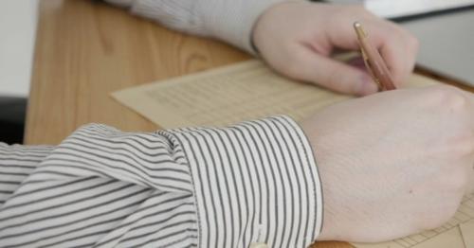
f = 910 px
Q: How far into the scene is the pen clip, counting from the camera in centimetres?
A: Roughly 73 centimetres.
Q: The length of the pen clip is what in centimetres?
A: Roughly 4 centimetres.
